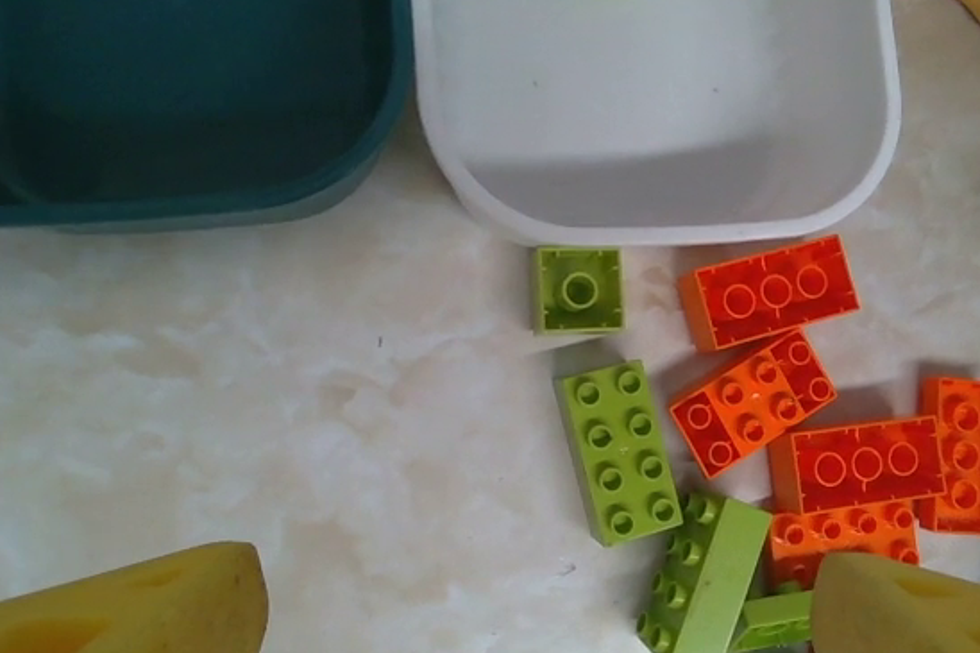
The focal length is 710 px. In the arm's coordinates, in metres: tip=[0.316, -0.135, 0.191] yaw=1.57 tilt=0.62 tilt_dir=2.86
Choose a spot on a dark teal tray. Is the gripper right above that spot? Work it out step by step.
Dark teal tray: pixel (195, 52)
Spot straight below the gripper: (448, 480)
Error right in the picture ≈ -0.100 m
Error up in the picture ≈ 0.158 m
Picture right, in the arm's axes = (cos(yaw), sin(yaw)) = (cos(1.57), sin(1.57)) = (0.001, 1.000)
Picture up, in the arm's axes = (-sin(yaw), cos(yaw)) = (-1.000, 0.001)
Move = error right · picture right + error up · picture up = -0.100 · (0.001, 1.000) + 0.158 · (-1.000, 0.001) = (-0.158, -0.100) m
Target = tip + move = (0.316, -0.135) + (-0.158, -0.100) = (0.158, -0.235) m
Distance to move = √((-0.158)² + (-0.100)²) = 0.187 m
Lined up (within 0.02 m)? 0.187 ≥ 0.02, so no
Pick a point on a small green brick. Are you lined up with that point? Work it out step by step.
Small green brick: pixel (608, 408)
Spot straight below the gripper: (448, 480)
Error right in the picture ≈ 0.056 m
Error up in the picture ≈ 0.027 m
Picture right, in the arm's axes = (cos(yaw), sin(yaw)) = (cos(1.57), sin(1.57)) = (0.001, 1.000)
Picture up, in the arm's axes = (-sin(yaw), cos(yaw)) = (-1.000, 0.001)
Move = error right · picture right + error up · picture up = 0.056 · (0.001, 1.000) + 0.027 · (-1.000, 0.001) = (-0.027, 0.056) m
Target = tip + move = (0.316, -0.135) + (-0.027, 0.056) = (0.289, -0.079) m
Distance to move = √((-0.027)² + 0.056²) = 0.062 m
Lined up (within 0.02 m)? 0.062 ≥ 0.02, so no
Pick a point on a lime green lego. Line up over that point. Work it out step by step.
Lime green lego: pixel (700, 587)
Spot straight below the gripper: (448, 480)
Error right in the picture ≈ 0.086 m
Error up in the picture ≈ -0.036 m
Picture right, in the arm's axes = (cos(yaw), sin(yaw)) = (cos(1.57), sin(1.57)) = (0.001, 1.000)
Picture up, in the arm's axes = (-sin(yaw), cos(yaw)) = (-1.000, 0.001)
Move = error right · picture right + error up · picture up = 0.086 · (0.001, 1.000) + (-0.036) · (-1.000, 0.001) = (0.036, 0.086) m
Target = tip + move = (0.316, -0.135) + (0.036, 0.086) = (0.352, -0.049) m
Distance to move = √(0.036² + 0.086²) = 0.093 m
Lined up already (within 0.02 m)? 0.093 ≥ 0.02, so no
